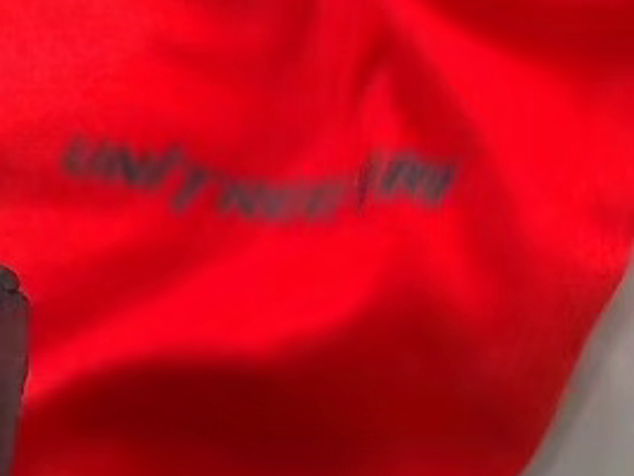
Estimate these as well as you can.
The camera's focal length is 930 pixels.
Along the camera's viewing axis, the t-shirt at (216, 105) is 14 centimeters out.
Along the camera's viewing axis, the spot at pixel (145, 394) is 12 centimeters out.
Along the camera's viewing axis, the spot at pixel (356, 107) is 13 centimeters out.
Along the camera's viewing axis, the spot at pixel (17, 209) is 14 centimeters out.
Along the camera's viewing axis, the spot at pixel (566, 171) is 12 centimeters out.
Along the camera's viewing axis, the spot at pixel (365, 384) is 11 centimeters out.
